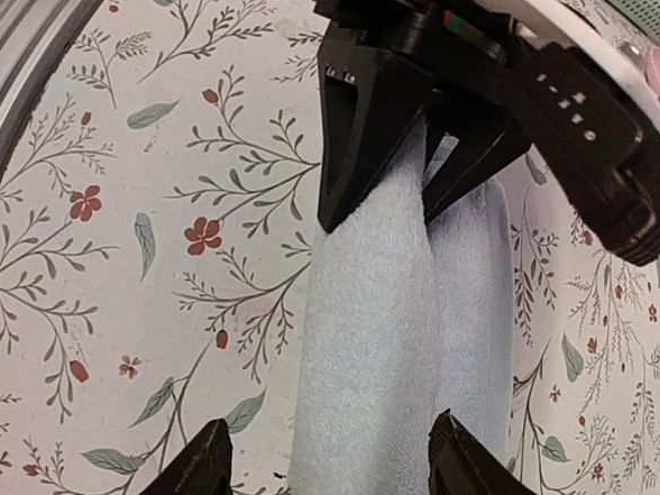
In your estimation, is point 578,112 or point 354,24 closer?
point 578,112

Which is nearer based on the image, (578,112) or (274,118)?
(578,112)

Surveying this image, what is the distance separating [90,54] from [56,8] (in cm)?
6.2

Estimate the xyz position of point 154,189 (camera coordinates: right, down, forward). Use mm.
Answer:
(-84, -28, 170)

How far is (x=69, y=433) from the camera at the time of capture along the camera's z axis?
13.2 cm

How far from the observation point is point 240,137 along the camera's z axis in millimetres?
187

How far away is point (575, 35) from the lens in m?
0.062

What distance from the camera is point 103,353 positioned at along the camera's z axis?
0.147m

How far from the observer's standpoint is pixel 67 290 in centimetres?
14.8

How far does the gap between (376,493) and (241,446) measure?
0.223 ft

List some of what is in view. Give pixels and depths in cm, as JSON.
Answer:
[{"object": "fleecy pale-blue towel", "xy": [381, 346], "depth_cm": 12.7}]

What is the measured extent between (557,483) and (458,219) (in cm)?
18.7

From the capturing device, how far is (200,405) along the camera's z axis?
0.501 ft

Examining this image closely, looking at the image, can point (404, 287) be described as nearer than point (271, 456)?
Yes

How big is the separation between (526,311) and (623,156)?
0.174m

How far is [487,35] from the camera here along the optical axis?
10.4 centimetres

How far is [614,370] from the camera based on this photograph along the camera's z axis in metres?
0.218

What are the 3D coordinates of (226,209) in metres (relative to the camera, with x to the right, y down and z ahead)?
(-0.049, -0.018, 0.177)
